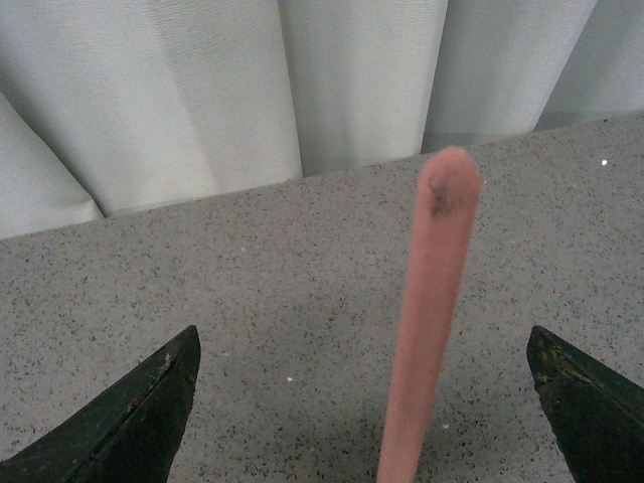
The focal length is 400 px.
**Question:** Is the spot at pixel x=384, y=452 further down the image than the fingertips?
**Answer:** Yes

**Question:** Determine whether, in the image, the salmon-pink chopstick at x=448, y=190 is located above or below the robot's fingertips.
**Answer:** Above

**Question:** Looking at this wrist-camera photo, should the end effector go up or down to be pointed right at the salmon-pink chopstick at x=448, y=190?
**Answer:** Up

